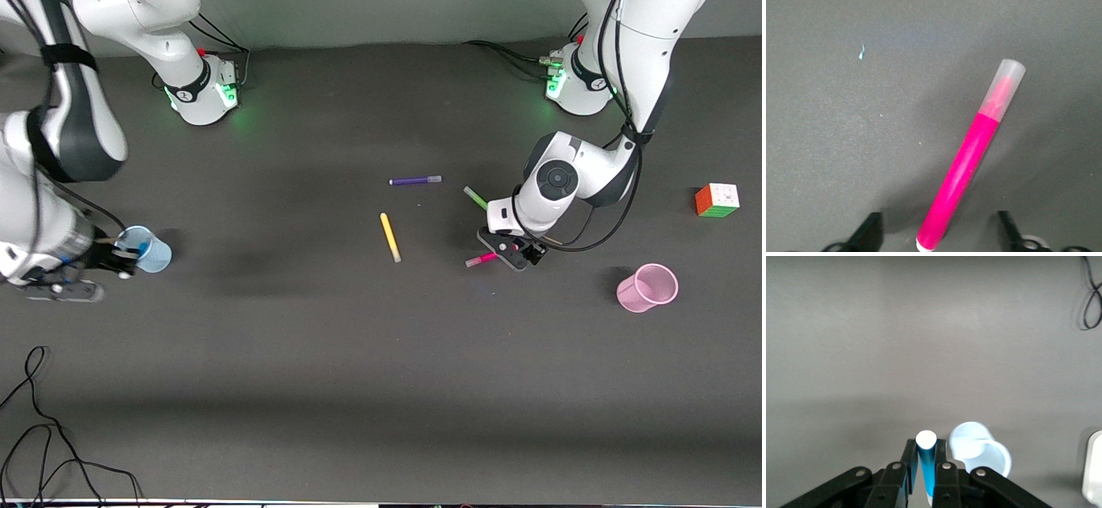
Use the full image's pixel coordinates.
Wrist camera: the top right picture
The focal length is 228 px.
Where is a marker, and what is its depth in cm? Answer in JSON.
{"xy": [968, 167], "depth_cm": 14.2}
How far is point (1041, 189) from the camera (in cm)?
15.7
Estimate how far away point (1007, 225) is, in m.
0.131
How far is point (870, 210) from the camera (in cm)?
15.5
